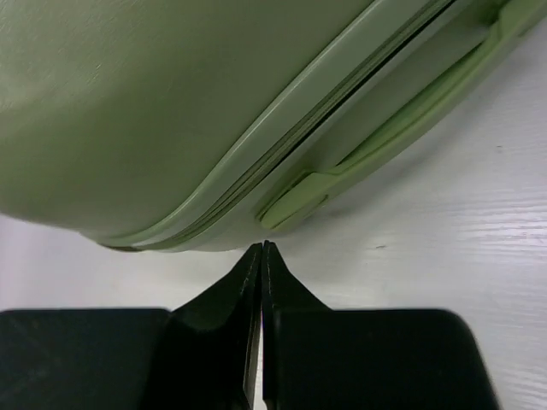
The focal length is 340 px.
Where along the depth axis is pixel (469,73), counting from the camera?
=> I'd say 177 mm.
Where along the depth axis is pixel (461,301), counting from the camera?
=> I'd say 217 mm.
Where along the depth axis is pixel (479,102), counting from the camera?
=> I'd say 242 mm.
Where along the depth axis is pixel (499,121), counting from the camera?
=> I'd say 233 mm.
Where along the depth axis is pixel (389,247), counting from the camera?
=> I'd say 246 mm.
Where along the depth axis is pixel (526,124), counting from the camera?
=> I'd say 225 mm.
